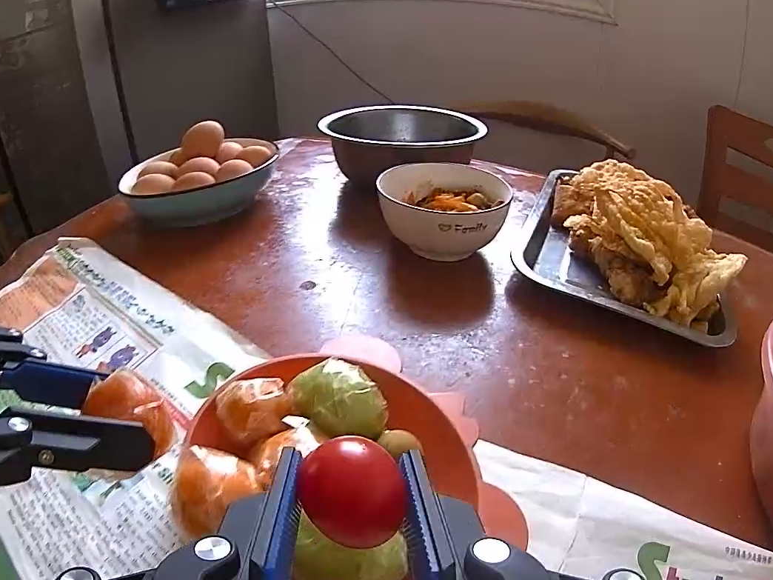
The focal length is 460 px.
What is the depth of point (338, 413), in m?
0.211
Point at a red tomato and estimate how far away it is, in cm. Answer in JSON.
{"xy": [353, 492], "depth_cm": 10.4}
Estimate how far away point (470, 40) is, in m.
0.908
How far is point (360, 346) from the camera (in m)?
0.261
